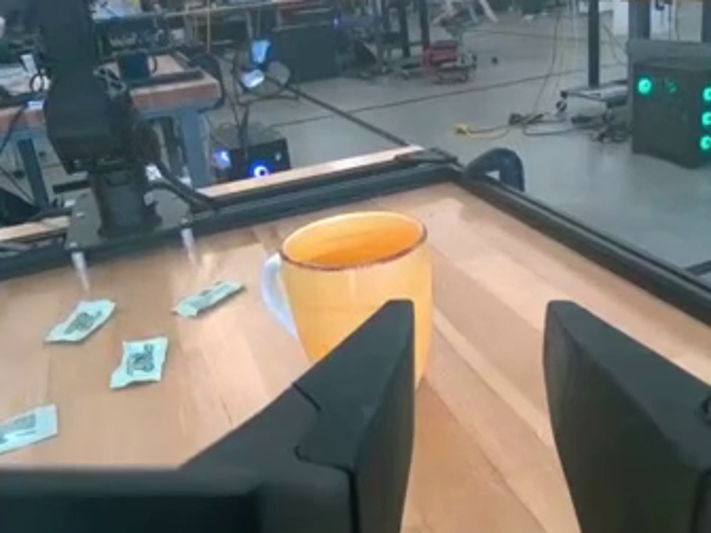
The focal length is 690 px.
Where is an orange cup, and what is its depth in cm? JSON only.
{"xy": [358, 278], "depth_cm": 37.1}
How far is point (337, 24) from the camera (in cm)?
469.5
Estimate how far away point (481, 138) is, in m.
3.907
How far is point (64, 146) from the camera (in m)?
0.656
